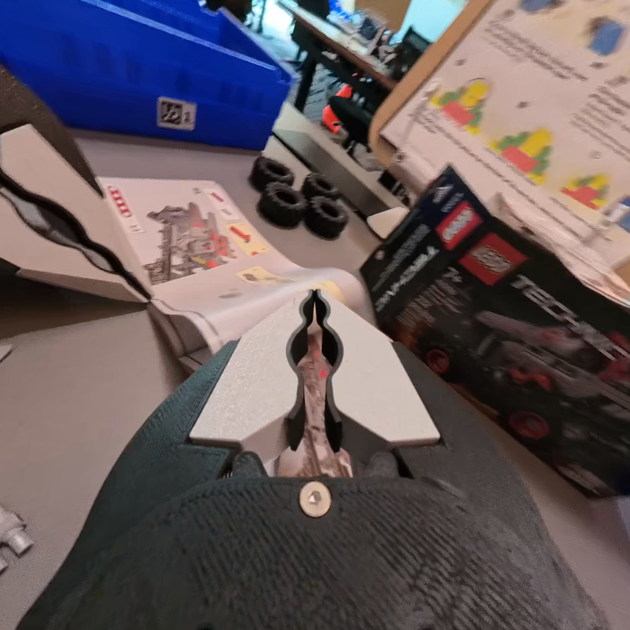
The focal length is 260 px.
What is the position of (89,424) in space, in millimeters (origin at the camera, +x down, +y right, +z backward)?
(58, -119, -140)

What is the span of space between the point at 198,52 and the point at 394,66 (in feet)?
5.244

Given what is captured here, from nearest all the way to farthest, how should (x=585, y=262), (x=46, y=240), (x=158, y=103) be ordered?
(x=46, y=240) < (x=585, y=262) < (x=158, y=103)

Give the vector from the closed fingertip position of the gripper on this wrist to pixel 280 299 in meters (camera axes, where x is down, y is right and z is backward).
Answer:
(0.003, -0.024, -0.032)

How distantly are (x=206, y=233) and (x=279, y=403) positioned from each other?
22.9 cm

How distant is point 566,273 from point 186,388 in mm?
232

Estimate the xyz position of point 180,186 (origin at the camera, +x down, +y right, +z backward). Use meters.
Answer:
(-0.136, -0.142, -0.280)

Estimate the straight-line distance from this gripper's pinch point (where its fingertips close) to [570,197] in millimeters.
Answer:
297

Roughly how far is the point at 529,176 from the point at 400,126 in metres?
0.154

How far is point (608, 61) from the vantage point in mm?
249

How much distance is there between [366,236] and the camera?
38.9 cm

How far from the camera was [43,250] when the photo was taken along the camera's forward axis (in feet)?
0.451

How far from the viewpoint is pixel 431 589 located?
0.130 feet

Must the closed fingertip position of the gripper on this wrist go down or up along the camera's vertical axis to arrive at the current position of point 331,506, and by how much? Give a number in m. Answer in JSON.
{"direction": "down", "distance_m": 0.050}

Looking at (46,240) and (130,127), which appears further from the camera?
(130,127)

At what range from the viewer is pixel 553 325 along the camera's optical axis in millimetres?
194

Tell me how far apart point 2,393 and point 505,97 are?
47.4cm

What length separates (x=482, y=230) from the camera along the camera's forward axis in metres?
0.188

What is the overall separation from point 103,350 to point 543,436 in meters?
0.362

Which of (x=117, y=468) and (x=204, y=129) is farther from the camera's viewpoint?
(x=204, y=129)

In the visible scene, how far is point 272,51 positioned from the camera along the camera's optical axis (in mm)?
3704

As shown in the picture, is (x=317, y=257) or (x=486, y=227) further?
(x=317, y=257)

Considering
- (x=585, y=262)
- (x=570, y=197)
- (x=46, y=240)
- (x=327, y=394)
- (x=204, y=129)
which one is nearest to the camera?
(x=327, y=394)

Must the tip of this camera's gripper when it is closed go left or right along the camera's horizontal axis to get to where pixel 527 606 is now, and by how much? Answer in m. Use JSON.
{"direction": "right", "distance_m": 0.031}

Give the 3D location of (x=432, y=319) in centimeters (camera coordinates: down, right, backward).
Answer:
(0.4, 10.8, -24.2)

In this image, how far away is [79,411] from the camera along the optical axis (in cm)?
14.1

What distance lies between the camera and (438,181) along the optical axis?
0.241 meters
